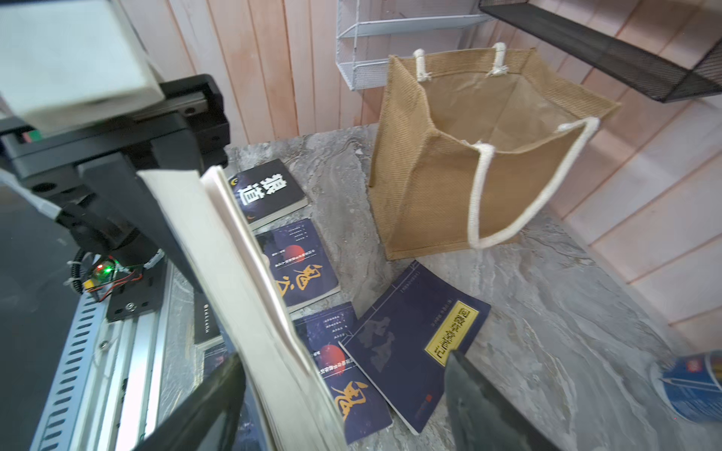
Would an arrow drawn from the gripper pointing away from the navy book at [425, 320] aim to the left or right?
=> left
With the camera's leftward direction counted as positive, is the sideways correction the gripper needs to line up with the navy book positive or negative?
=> negative
